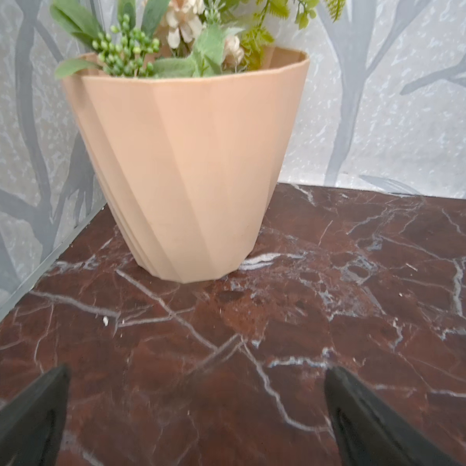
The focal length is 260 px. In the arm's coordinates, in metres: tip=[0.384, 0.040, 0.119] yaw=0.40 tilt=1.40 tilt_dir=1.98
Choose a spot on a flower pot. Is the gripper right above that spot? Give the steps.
Flower pot: pixel (186, 141)
Going straight down, the gripper lands: below the image
Offset right in the image ≈ -0.003 m
Offset up in the image ≈ 0.115 m
Image right, in the arm's axes = (cos(yaw), sin(yaw)) = (cos(0.40), sin(0.40)) = (0.921, 0.389)
Image up, in the arm's axes = (-sin(yaw), cos(yaw)) = (-0.389, 0.921)
Move = offset right · image right + offset up · image up = -0.003 · (0.921, 0.389) + 0.115 · (-0.389, 0.921) = (-0.047, 0.105) m
Goal = tip + move = (0.384, 0.040) + (-0.047, 0.105) = (0.337, 0.145) m
Length of the move = √((-0.047)² + 0.105²) = 0.115 m
Lined up (within 0.02 m)? 0.115 ≥ 0.02, so no
